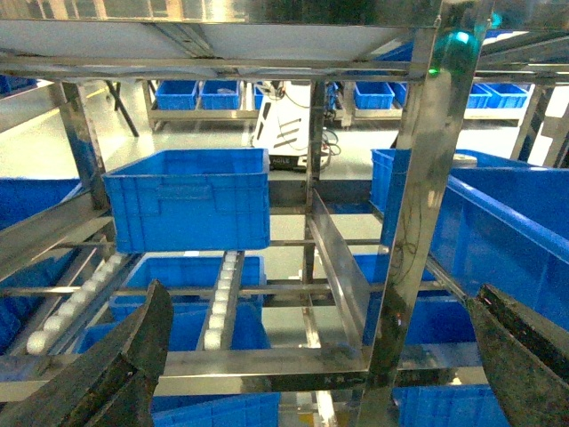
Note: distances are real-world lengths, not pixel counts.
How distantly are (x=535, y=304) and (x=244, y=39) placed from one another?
17.28 inches

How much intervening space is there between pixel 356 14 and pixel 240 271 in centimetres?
53.7

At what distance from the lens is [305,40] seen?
358 millimetres

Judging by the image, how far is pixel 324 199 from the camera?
114.0cm

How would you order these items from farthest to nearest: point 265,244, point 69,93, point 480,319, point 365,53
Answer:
point 69,93 → point 265,244 → point 365,53 → point 480,319

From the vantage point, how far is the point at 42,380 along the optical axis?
42.7cm

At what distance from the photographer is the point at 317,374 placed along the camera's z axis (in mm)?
436

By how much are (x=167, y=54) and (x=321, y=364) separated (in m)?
0.43

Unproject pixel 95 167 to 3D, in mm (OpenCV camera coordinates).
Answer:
(-557, -152, 1010)

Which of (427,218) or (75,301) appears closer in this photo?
(427,218)

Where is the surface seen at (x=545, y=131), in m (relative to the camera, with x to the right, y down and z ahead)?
(0.785, -0.284, 1.126)

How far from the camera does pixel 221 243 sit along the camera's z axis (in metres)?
0.74

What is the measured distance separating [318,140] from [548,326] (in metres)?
1.00

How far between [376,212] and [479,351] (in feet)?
3.35

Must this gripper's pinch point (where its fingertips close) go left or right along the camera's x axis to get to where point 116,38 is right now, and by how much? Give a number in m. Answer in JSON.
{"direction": "left", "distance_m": 0.179}

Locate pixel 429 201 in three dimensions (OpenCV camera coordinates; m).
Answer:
(0.122, -0.018, 0.324)

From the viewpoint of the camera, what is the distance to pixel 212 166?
3.505 feet

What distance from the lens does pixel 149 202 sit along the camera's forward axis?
0.69 m

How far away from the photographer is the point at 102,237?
3.386 ft

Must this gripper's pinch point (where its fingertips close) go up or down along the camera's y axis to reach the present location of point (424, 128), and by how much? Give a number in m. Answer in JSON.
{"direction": "up", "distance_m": 0.098}

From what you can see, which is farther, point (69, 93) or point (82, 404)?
point (69, 93)

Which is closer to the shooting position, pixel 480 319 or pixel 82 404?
pixel 82 404

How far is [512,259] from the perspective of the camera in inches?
18.27

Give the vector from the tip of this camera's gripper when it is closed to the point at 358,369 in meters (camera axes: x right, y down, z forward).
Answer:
(0.070, 0.159, 0.342)

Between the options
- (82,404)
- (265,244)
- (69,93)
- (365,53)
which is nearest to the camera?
(82,404)

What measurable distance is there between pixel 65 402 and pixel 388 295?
0.35m

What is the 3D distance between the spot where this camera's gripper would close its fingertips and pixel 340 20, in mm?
226
